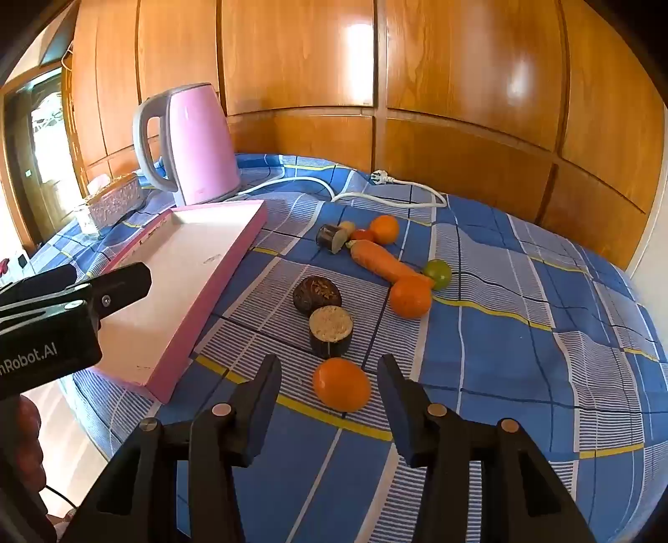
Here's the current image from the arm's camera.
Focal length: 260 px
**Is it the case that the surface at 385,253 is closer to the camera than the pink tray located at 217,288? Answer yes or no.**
no

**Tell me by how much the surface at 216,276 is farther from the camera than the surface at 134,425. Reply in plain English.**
Around 3.6in deeper.

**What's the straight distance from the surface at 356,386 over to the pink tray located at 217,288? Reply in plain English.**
About 6.4in.

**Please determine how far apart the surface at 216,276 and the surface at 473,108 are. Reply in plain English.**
It's about 20.3in.

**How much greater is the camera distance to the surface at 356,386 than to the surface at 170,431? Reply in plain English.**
Depth difference is 3.6in.

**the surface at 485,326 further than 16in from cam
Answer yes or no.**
no

